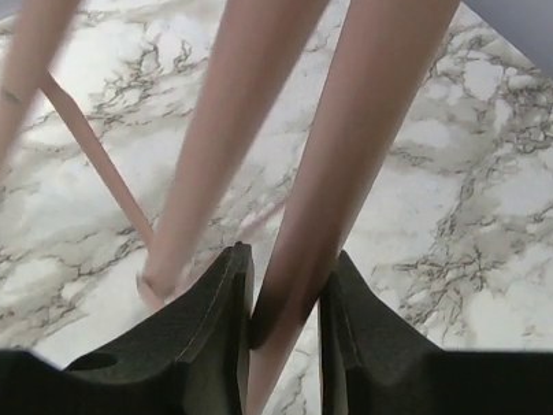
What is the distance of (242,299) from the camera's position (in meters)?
0.122

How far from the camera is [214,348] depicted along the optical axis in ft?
0.295

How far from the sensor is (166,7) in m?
0.474

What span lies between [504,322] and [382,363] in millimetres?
369

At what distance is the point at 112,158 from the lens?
397 millimetres

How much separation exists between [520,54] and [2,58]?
48.5cm

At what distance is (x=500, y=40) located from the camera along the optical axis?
54.6 cm

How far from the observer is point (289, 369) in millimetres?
355

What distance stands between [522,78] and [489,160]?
122 mm

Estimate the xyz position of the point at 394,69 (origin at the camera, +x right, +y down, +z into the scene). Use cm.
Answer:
(1.9, -2.2, 8.3)

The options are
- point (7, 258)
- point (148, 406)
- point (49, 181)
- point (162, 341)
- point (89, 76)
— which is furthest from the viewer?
point (89, 76)

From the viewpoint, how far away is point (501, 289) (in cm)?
41.1

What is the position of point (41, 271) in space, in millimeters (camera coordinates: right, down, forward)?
(-149, 41, 352)

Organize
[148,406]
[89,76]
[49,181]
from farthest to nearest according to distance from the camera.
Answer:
[89,76], [49,181], [148,406]

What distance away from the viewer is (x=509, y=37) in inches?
22.07

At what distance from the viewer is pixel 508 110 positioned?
50.1 cm

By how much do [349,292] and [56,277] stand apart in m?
0.292

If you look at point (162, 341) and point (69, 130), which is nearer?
point (162, 341)

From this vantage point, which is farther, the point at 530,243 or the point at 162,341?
the point at 530,243

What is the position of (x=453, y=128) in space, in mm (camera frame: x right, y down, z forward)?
(161, -72, 477)

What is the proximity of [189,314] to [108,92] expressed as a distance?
0.362 metres

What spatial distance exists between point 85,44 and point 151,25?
2.26 inches

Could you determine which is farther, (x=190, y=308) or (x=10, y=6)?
(x=10, y=6)
